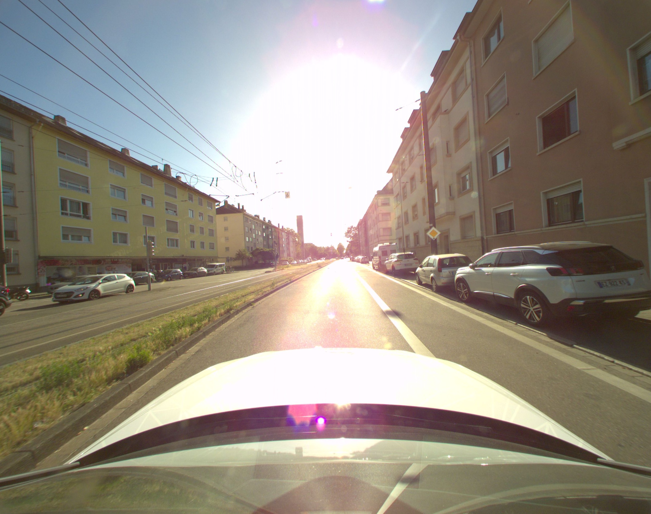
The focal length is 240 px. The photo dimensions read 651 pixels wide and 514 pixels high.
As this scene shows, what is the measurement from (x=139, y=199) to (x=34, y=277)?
14.9 metres

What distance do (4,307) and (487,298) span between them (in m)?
18.1

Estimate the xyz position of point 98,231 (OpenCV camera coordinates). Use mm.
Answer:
(-25558, -2626, 26832)

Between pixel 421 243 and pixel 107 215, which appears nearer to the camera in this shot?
pixel 421 243

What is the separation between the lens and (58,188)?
23254mm

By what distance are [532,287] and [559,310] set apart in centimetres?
56

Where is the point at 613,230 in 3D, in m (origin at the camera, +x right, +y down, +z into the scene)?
(8.67, -0.77, 7.45)

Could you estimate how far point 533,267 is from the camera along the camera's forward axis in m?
4.98

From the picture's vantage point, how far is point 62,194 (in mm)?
23568

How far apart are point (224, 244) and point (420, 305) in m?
68.6

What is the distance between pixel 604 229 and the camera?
771 cm

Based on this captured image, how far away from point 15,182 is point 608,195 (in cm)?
3715

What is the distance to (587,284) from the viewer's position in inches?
172

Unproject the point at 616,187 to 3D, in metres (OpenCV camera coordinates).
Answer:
(8.60, -2.01, 7.31)

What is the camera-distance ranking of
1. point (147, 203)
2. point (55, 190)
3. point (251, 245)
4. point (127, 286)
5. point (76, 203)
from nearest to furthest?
point (127, 286) < point (55, 190) < point (76, 203) < point (147, 203) < point (251, 245)

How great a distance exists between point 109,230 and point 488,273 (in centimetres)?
3694

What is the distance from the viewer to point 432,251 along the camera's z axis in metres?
22.4

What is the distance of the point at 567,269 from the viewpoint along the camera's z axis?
14.6 feet

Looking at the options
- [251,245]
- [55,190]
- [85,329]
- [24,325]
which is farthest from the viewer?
[251,245]

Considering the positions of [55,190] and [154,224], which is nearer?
[55,190]

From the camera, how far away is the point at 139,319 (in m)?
6.63

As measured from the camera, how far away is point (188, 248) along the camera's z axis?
4243cm

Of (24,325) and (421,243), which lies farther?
(421,243)
